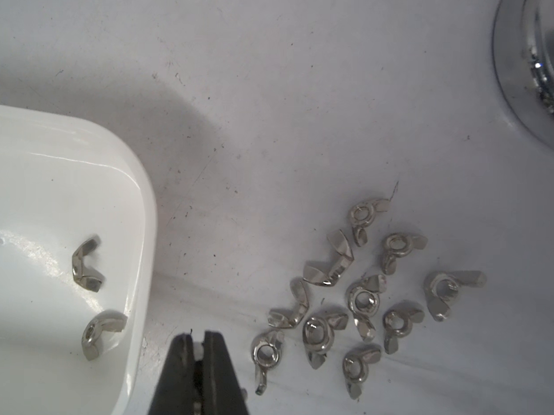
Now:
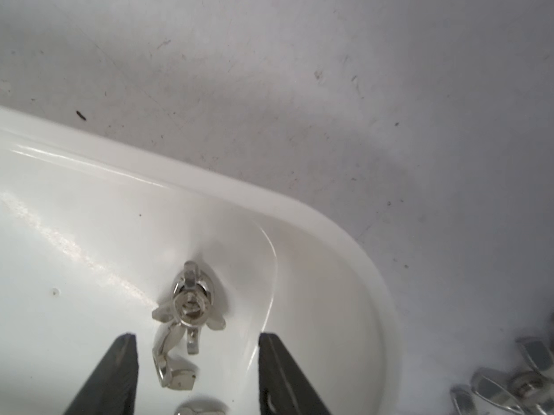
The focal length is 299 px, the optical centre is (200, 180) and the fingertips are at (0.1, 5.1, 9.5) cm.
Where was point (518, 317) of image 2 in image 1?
[324, 217]
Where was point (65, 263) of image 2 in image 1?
[7, 220]
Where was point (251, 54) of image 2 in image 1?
[112, 70]
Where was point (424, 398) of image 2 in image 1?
[273, 292]
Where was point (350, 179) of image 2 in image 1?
[186, 137]
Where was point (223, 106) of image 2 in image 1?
[99, 103]
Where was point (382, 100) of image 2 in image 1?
[196, 85]
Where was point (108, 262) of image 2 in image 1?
[34, 215]
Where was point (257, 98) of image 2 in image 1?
[119, 95]
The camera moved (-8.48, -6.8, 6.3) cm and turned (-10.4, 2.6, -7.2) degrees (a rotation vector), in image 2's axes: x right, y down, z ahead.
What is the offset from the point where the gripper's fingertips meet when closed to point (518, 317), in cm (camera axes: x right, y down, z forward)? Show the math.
Same point in image 1: (324, 217)
Lens distortion: small
Without the rotation = (324, 217) rotated by (10.4, -2.6, 7.2) degrees = (305, 176)
Shift in x = 305 - 518 = -213 px
Pixels from centre = 305 - 200 = 105 px
Depth = (focal length * move right - pixels from centre * move ahead) / shift = (299 * (-8.48) - 105 * 6.3) / (-213) = (-2535.52 - 661.5) / (-213) = -3197.02 / (-213) = 15.0 cm
Right of the camera ~ 16.0 cm
Down from the camera ~ 6.4 cm
From the fingertips = (right, down, depth) - fingertips = (16.0, 6.4, 15.0) - (0.1, 5.1, 9.5) = (15.9, 1.3, 5.5) cm
Would the fingertips close on that exact spot? no
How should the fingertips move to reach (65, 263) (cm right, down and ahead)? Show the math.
Same point in image 1: (7, 220)
Lens distortion: small
Without the rotation = (7, 220) rotated by (10.4, -2.6, 7.2) degrees = (-13, 140)
Shift in y = 140 - 263 = -123 px
Pixels from centre = 140 - 180 = -40 px
Depth = (focal length * move down - pixels from centre * move ahead) / shift = (299 * (-6.8) - (-40) * 6.3) / (-123) = (-2033.2 - (-252)) / (-123) = -1781.2 / (-123) = 14.5 cm
Right of the camera ~ -6.5 cm
Down from the camera ~ 3.7 cm
From the fingertips = (right, down, depth) - fingertips = (-6.5, 3.7, 14.5) - (0.1, 5.1, 9.5) = (-6.6, -1.4, 5.0) cm
Would the fingertips close on that exact spot? no
